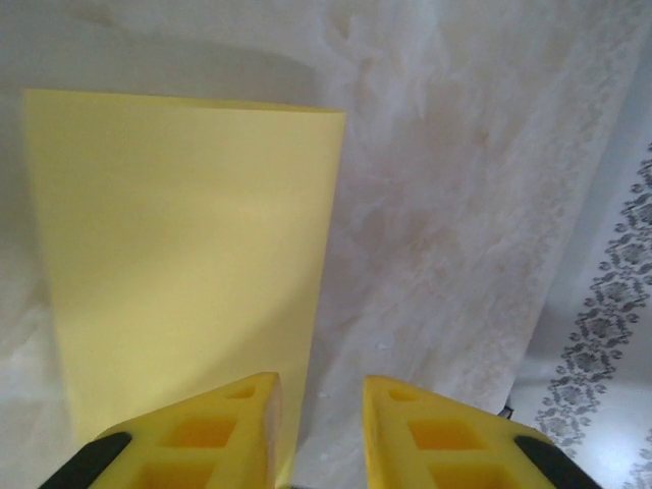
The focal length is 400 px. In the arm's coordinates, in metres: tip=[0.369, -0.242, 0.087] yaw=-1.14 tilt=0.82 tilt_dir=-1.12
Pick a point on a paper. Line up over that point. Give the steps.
Paper: at (183, 234)
Spot straight below the gripper: (188, 298)
Offset right in the image ≈ 0.002 m
Offset up in the image ≈ 0.022 m
Image right, in the arm's axes = (cos(yaw), sin(yaw)) = (cos(-1.14), sin(-1.14)) = (0.418, -0.909)
Image up, in the arm's axes = (-sin(yaw), cos(yaw)) = (0.909, 0.418)
Move = offset right * image right + offset up * image up = 0.002 * (0.418, -0.909) + 0.022 * (0.909, 0.418) = (0.021, 0.007) m
Goal = tip + move = (0.369, -0.242) + (0.021, 0.007) = (0.390, -0.235) m
Distance to move = sqrt(0.021^2 + 0.007^2) = 0.022 m
Lined up before the move (within 0.02 m)? 0.022 >= 0.02, so no
